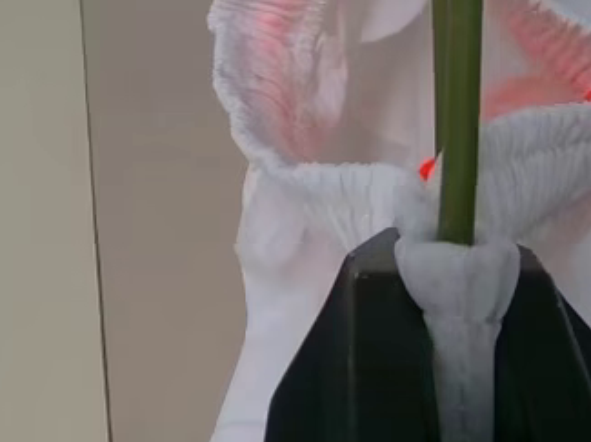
Input: Say the depth of the point at 428,355. Report lengths in cm.
Output: 6.4 cm
Input: Which would the camera see as farther away: the point at 450,226 or the point at 77,270?
Output: the point at 77,270
Input: How much distance separates the camera from the point at 184,288, in cm?
Output: 32.5 cm
Input: How far is the point at 122,208 from me, looking through this camera, in cm?
Output: 35.8 cm
